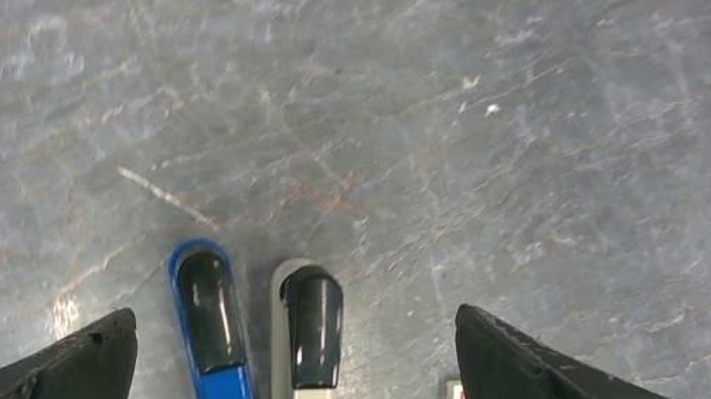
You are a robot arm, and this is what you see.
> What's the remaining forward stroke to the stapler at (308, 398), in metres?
Roughly 0.054 m
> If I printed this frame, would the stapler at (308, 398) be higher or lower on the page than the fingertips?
Lower
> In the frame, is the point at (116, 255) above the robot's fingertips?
Yes
